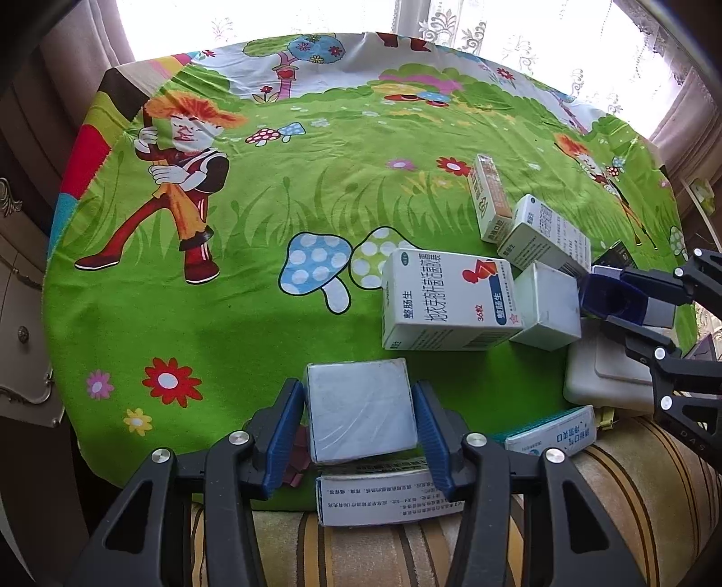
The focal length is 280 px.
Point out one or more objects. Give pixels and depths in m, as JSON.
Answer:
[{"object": "grey-white box", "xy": [361, 417], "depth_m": 0.103}, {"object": "green cartoon cloth", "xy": [235, 325], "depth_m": 0.155}]

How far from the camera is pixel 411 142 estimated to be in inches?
9.65

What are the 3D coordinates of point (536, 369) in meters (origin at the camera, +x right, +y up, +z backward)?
(0.121, -0.038, -0.156)

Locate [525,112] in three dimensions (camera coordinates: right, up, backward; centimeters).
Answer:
(30.9, 36.4, -33.6)

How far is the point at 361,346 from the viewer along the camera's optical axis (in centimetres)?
15.5

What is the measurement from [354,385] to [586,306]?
149 millimetres

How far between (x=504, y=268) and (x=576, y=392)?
97 millimetres

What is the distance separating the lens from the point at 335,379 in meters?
0.108

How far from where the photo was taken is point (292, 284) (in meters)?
0.168

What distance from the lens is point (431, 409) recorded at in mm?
91

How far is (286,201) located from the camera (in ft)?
0.654

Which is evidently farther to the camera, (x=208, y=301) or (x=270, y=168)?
(x=270, y=168)

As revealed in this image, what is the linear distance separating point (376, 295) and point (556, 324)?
0.113 meters

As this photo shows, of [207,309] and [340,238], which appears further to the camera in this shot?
[340,238]

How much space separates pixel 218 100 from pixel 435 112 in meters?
0.288

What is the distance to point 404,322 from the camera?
119 millimetres

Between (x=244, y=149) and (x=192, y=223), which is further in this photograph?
(x=244, y=149)

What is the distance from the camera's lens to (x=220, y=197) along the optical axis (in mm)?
201
